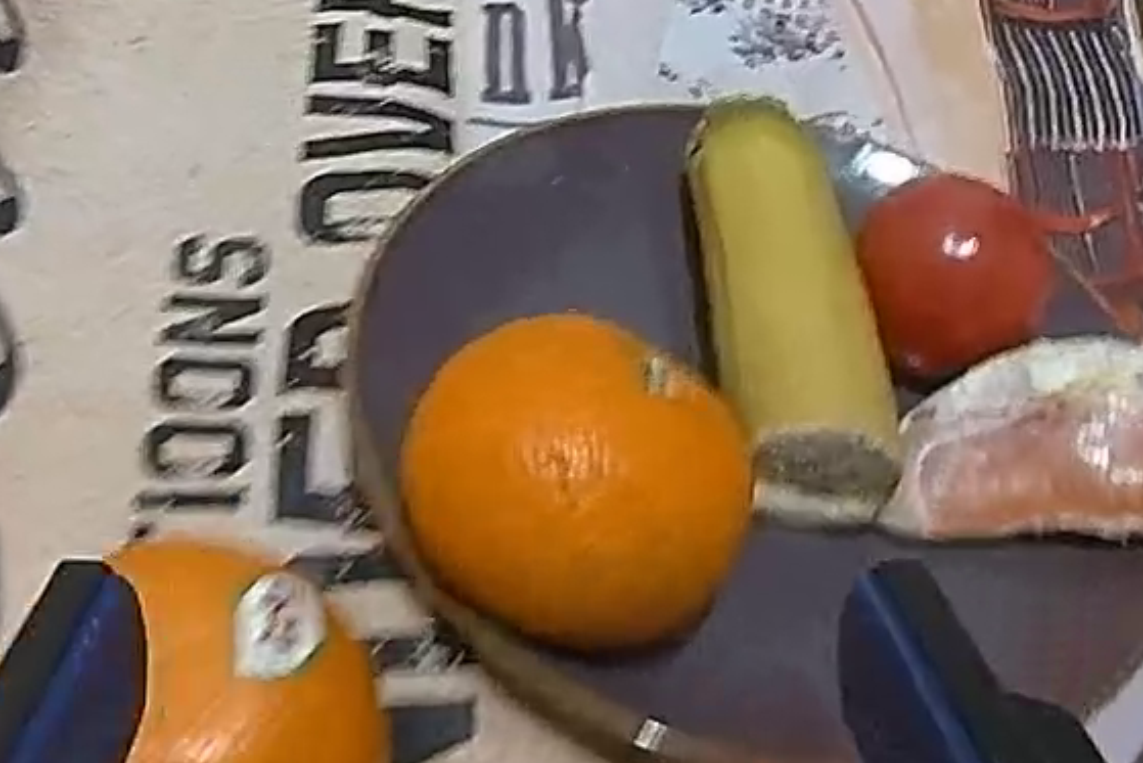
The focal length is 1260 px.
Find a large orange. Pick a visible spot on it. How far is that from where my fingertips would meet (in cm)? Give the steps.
Where the fingertips would meet: pixel (494, 585), depth ≈ 13.1 cm
Large orange: pixel (579, 485), depth ≈ 20.4 cm
Forward = object depth − fingertip depth = 20.4 − 13.1 = 7.3 cm
Right of the fingertips ≈ 1.4 cm
Down from the fingertips ≈ 0.3 cm
Total distance = √(forward² + right² + down²) = √(7.3² + 1.4² + 0.3²) = 7.4 cm
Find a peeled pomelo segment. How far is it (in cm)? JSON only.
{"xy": [1058, 438], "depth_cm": 25.2}
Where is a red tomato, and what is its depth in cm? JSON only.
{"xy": [955, 262], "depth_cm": 27.4}
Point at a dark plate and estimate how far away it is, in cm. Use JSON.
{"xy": [569, 217], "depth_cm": 30.8}
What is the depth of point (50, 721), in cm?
8.4
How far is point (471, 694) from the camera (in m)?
0.23
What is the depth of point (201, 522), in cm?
24.6
